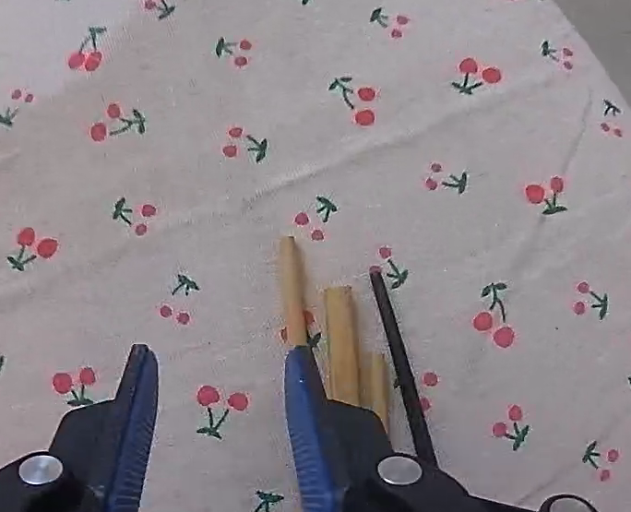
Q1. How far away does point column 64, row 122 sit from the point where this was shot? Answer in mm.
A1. 165

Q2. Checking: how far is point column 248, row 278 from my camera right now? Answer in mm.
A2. 160

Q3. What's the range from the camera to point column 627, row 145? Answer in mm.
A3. 169

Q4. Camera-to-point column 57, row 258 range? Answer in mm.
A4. 160

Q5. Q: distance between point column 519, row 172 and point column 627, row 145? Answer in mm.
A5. 44

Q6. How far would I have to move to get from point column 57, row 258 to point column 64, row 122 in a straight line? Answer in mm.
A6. 44

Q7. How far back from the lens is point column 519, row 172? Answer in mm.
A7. 167

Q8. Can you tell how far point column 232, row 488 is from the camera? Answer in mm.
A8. 148

